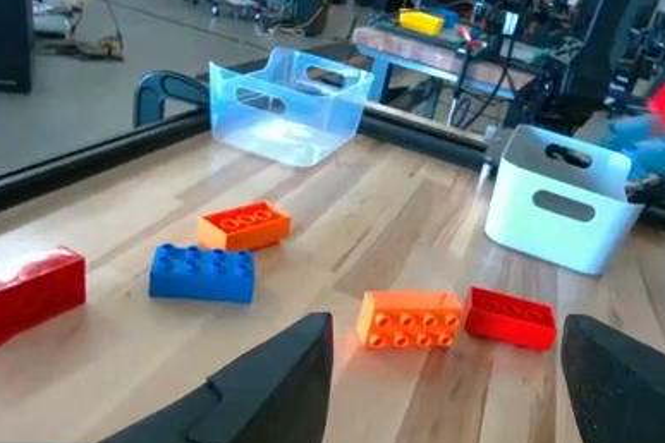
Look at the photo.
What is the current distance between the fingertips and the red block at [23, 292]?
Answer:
280 millimeters.
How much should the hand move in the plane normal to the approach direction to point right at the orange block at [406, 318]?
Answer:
12 millimeters to the left / 111 millimeters down.
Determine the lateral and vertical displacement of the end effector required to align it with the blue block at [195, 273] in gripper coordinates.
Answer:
146 millimeters to the left / 81 millimeters down.
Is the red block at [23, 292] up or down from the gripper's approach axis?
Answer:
Down.
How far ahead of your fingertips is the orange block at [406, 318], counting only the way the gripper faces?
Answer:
225 millimeters.
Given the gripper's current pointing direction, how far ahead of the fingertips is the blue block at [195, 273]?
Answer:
228 millimeters.
